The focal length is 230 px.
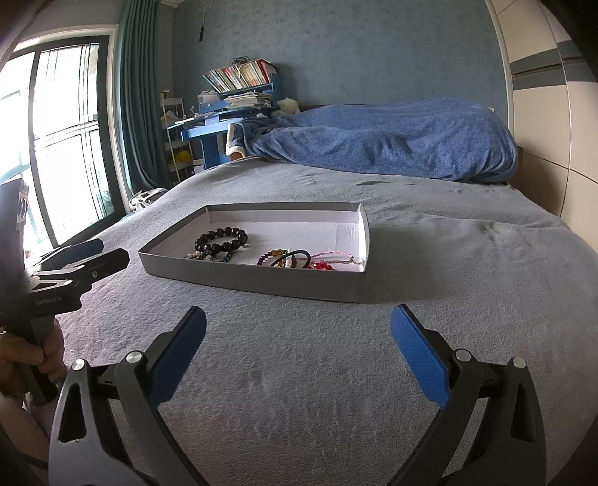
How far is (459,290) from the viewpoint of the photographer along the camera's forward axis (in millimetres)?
205

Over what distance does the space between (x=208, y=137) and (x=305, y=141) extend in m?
1.291

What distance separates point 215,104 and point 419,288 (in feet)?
6.784

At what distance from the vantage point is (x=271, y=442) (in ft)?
0.331

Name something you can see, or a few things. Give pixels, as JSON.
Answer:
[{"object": "black bead bracelet", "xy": [221, 241]}]

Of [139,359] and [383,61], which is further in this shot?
[383,61]

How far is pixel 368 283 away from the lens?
9.43 inches

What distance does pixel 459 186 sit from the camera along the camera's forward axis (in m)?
0.633

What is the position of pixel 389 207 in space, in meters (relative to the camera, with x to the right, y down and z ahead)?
(0.196, -0.079, 0.452)

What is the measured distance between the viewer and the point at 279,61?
57.52 inches

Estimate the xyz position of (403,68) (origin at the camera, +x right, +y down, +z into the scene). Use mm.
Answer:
(803, -1314, 1195)

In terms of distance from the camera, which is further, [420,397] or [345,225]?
[345,225]

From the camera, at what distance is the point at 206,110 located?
5.548 feet

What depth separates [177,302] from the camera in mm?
228

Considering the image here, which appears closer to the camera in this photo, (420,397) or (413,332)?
(413,332)

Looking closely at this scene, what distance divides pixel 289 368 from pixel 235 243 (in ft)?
0.686

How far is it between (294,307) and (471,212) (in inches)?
18.62

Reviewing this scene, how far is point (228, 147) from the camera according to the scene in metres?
1.078
